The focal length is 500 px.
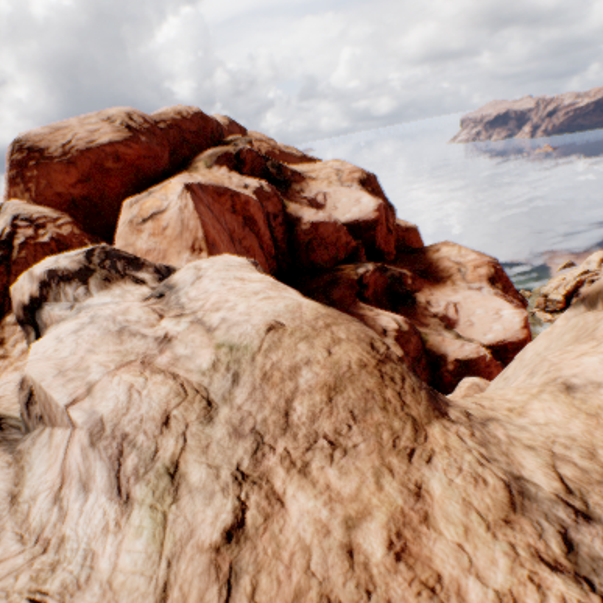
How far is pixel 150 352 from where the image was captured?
224cm

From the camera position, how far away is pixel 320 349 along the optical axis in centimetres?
206

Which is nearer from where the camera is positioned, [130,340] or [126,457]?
[126,457]

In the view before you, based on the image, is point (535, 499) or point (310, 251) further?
point (310, 251)

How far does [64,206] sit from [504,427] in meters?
40.8

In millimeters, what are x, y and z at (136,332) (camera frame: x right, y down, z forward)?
(-829, 161, 2428)

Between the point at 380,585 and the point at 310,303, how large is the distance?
148 cm

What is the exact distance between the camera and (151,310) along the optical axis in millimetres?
2735

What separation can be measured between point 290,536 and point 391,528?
0.30 meters

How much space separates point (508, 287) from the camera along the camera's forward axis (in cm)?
4601

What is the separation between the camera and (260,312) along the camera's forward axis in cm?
235

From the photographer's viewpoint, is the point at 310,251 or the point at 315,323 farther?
the point at 310,251

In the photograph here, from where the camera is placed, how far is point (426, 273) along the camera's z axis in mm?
46051

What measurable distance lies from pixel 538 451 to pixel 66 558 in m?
1.75

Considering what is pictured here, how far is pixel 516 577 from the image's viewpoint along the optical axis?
1356 mm

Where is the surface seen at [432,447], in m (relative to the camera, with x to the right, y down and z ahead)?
(0.46, 0.52, 1.74)

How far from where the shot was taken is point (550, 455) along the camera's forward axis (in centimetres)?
188

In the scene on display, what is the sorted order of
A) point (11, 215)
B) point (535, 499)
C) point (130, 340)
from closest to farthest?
point (535, 499)
point (130, 340)
point (11, 215)

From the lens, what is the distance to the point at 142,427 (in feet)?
5.79

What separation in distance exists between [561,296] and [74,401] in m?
73.7

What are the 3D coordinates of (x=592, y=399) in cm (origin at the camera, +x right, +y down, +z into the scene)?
(134, 47, 239)

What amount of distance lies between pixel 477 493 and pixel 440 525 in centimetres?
21

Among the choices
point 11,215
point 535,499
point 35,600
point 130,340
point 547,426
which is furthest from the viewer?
point 11,215
